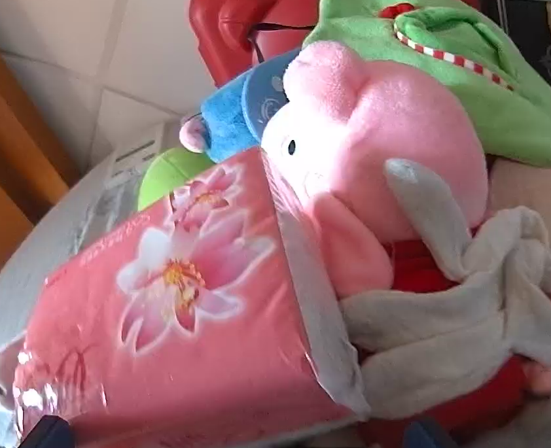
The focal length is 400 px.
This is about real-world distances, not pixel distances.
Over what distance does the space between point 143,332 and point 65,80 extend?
2.444ft

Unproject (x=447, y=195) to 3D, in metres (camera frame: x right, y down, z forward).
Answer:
(0.060, -0.012, 0.132)

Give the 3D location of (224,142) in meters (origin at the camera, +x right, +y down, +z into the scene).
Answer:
(-0.033, -0.056, 0.272)

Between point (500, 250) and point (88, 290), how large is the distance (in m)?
0.15

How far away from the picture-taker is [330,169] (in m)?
0.15

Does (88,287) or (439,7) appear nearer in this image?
(88,287)

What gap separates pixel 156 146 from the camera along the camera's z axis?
62.9 centimetres

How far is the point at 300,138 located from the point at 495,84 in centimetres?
13.4

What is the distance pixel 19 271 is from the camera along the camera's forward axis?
53.5 cm

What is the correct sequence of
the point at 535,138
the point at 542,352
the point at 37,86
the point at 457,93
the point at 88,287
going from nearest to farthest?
the point at 88,287 → the point at 542,352 → the point at 535,138 → the point at 457,93 → the point at 37,86

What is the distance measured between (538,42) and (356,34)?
23.6cm

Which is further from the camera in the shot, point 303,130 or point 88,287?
point 303,130

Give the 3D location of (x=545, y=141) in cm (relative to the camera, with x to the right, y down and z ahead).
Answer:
(14.5, -5.1, 18.0)

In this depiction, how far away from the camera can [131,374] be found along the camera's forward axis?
9.3 centimetres

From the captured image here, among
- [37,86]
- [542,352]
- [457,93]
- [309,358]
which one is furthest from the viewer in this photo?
[37,86]

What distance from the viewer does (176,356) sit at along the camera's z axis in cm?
9.0

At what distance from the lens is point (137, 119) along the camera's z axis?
724 millimetres

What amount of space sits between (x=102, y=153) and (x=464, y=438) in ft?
2.70

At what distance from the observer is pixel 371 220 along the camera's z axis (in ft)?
0.48

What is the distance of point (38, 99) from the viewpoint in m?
0.70

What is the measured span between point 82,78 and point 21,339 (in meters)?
0.58

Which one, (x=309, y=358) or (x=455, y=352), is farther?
(x=455, y=352)

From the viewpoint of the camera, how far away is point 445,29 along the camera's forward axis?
0.780 feet
